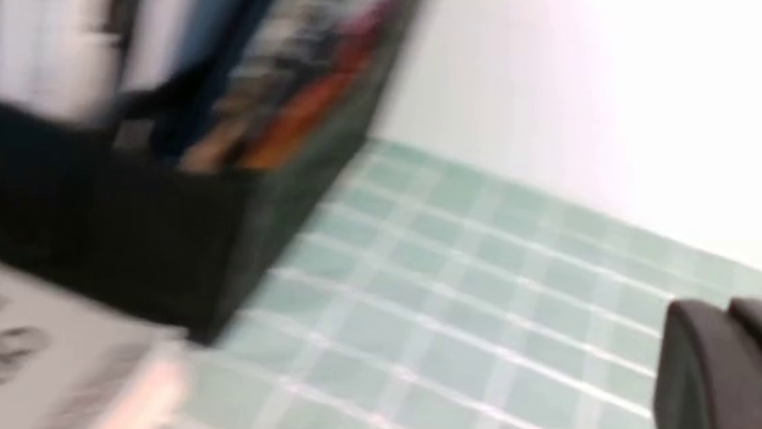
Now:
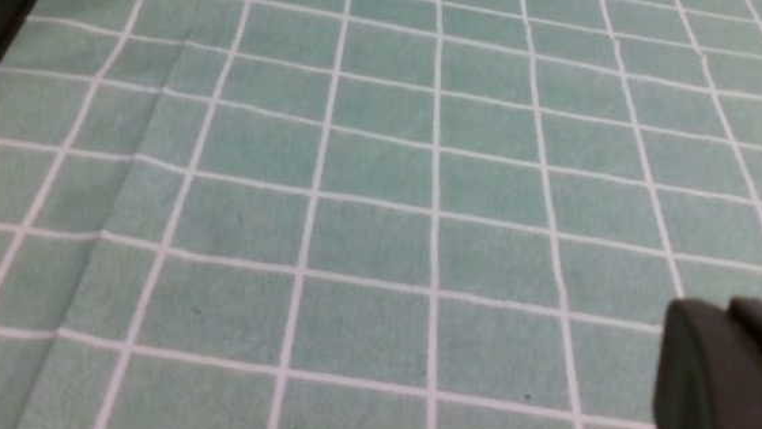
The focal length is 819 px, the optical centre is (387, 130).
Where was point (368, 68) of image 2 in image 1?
[530, 415]
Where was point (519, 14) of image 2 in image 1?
hidden
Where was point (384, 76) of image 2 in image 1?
[545, 427]
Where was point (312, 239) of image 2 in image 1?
out of view
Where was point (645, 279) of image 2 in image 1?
out of view
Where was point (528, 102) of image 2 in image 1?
out of view
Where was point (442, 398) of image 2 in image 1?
out of view
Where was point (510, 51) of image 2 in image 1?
hidden
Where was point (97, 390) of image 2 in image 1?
out of view
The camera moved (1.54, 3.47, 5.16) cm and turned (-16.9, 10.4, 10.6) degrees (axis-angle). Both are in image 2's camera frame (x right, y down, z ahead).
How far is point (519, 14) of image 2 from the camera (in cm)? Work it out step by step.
In image 1: hidden, so can't triangulate
Depth by eye ≈ 42.9 cm
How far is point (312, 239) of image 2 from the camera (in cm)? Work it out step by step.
In image 1: out of view, so can't triangulate
Depth by eye ≈ 29.1 cm
